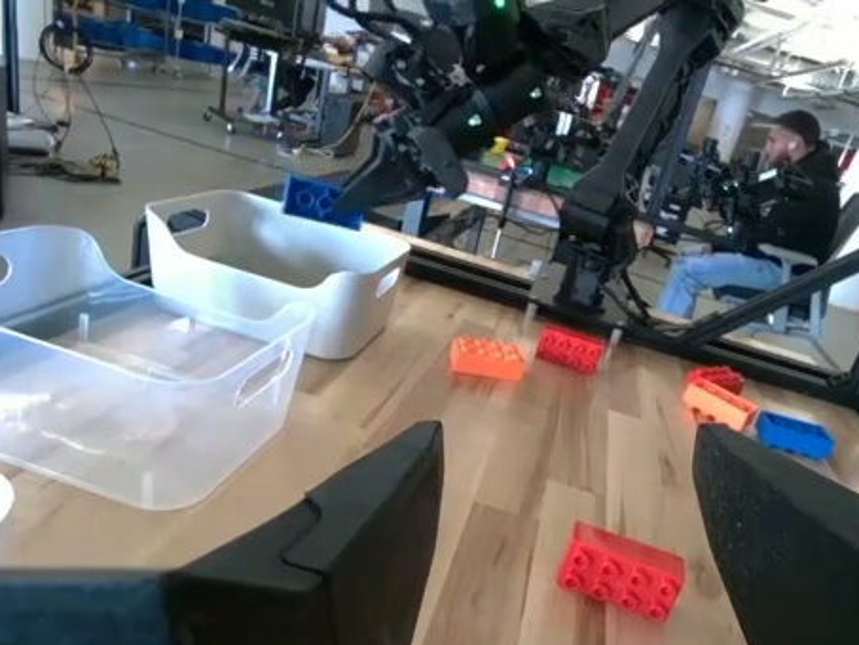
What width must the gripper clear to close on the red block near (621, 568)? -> 4 cm
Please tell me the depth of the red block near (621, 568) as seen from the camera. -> 32 cm
